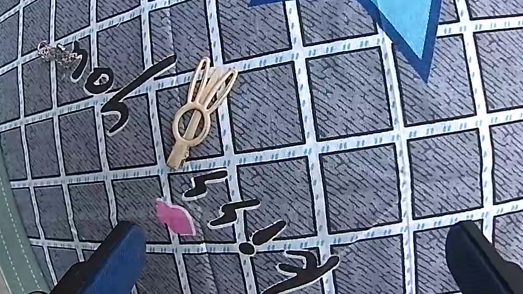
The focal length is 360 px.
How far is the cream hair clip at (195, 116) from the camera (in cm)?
17.8
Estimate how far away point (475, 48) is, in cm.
15.0
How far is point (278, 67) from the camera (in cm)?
16.7
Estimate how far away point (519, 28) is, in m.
0.145
